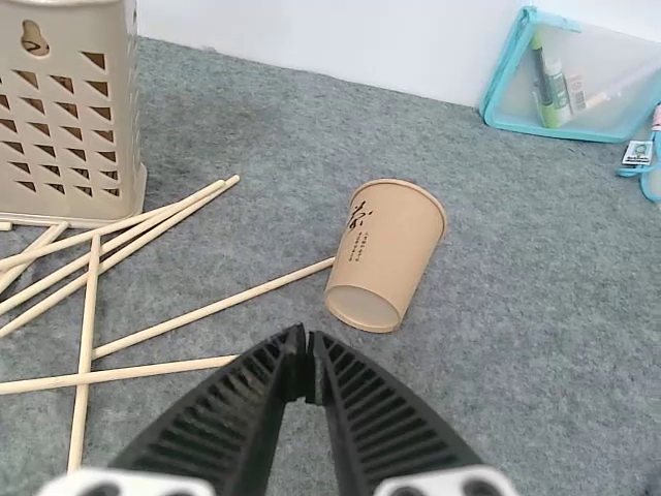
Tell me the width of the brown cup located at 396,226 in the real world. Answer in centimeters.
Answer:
Approx. 6 centimeters.
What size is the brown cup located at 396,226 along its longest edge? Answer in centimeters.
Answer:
Approx. 11 centimeters.
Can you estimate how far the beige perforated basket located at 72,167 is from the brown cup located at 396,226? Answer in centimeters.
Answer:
Approx. 20 centimeters.
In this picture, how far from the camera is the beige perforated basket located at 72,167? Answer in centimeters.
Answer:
Approx. 28 centimeters.
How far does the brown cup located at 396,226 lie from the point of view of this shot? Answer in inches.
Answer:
Approx. 12 inches.
